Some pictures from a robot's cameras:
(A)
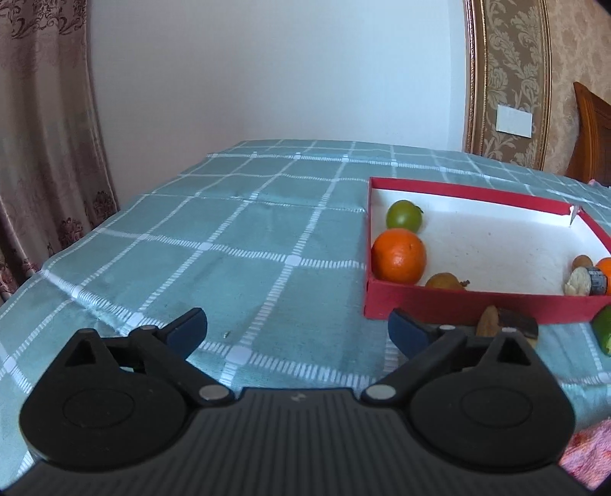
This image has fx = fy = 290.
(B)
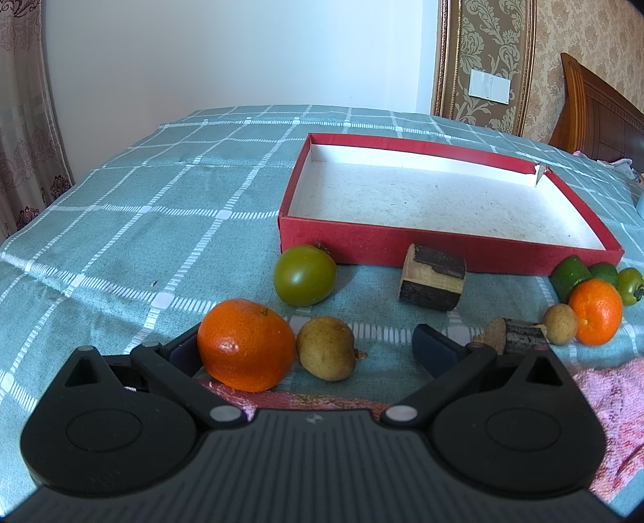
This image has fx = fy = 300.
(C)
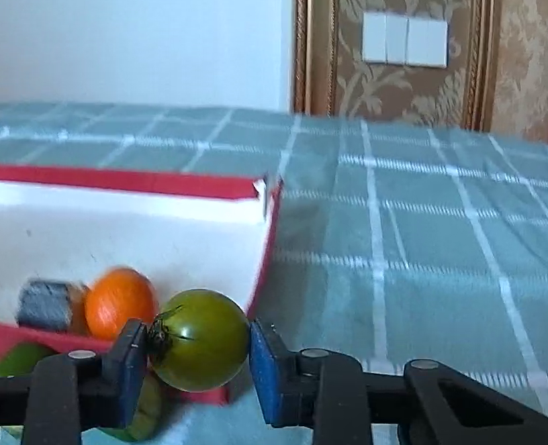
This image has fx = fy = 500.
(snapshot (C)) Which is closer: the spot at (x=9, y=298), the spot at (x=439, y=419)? spot at (x=439, y=419)
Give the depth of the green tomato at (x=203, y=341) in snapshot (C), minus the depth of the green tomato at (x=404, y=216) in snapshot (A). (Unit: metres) -0.123
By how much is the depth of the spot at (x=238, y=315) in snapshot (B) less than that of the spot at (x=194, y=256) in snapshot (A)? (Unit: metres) 0.132
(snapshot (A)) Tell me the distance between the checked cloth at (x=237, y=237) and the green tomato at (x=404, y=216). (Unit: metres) 0.162
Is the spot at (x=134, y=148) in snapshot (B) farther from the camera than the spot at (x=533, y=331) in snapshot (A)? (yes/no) Yes
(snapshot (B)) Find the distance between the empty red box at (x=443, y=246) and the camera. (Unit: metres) 0.175
